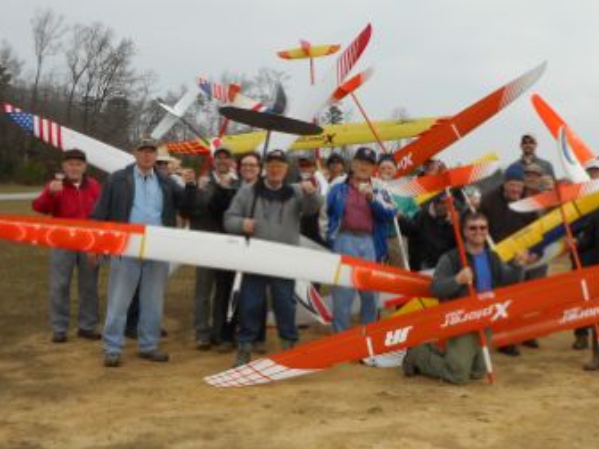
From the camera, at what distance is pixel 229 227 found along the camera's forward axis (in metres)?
6.00

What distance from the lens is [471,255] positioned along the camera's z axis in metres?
5.93

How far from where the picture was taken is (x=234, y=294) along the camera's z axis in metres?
6.80

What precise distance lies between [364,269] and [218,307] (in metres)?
1.92

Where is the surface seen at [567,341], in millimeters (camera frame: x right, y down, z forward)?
(2960, 1291, 7252)

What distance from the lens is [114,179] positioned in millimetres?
6460

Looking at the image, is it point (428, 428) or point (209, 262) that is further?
point (209, 262)

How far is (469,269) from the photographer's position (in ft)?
18.2

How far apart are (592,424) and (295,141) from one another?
513 cm

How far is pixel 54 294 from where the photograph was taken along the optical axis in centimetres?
710

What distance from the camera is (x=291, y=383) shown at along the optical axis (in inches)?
215

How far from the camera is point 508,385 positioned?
5.47m

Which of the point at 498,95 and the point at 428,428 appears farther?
the point at 498,95

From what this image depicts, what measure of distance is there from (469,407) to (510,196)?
2.65 m

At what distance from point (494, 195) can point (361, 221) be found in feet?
5.40

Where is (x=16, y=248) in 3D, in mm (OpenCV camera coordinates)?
(-5782, 515, 15264)

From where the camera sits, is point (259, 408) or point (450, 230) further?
point (450, 230)

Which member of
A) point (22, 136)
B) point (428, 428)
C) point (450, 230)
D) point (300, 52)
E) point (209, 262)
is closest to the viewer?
point (428, 428)

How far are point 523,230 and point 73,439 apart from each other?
4.22 m

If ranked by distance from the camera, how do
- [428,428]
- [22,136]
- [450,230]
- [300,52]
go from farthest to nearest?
[22,136] → [300,52] → [450,230] → [428,428]

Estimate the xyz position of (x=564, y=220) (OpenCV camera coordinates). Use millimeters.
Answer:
(2401, -42, 5986)

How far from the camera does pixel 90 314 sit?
289 inches

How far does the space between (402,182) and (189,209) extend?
6.79ft
